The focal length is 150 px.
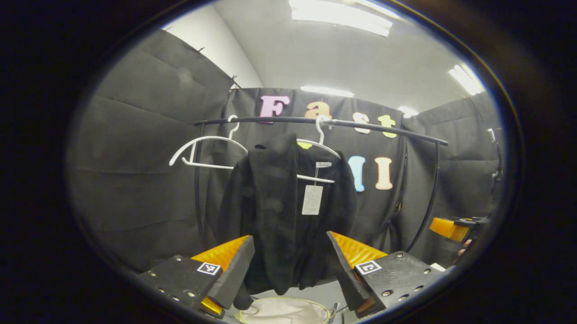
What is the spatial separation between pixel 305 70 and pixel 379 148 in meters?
2.54

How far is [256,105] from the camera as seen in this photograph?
1288 millimetres

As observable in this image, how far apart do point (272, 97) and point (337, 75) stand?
77.30 inches

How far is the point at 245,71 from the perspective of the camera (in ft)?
6.66

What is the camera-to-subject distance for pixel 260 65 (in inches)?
92.80

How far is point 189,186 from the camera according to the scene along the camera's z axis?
0.84m

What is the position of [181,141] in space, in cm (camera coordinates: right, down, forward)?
(-74.0, -17.7, 78.0)

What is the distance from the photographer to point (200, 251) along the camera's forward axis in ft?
2.43

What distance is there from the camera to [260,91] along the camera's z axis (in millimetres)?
1316

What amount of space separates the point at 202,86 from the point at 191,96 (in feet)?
0.60

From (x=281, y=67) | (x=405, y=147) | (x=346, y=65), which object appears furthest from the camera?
(x=281, y=67)

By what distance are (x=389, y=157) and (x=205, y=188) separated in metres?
1.40

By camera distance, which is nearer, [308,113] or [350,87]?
[308,113]

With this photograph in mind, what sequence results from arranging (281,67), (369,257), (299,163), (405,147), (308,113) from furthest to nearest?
(281,67) → (308,113) → (405,147) → (299,163) → (369,257)

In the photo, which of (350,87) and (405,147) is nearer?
(405,147)

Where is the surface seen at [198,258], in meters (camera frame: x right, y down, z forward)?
(-0.074, 0.088, 0.075)

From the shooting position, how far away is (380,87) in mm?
2115

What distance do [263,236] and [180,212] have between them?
849 mm

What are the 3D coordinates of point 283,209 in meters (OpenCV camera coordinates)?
(-0.009, 0.099, 0.263)

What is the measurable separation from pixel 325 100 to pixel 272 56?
6.622ft

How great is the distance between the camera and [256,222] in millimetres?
247

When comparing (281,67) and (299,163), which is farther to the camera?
(281,67)

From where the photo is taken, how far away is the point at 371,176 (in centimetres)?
82.5
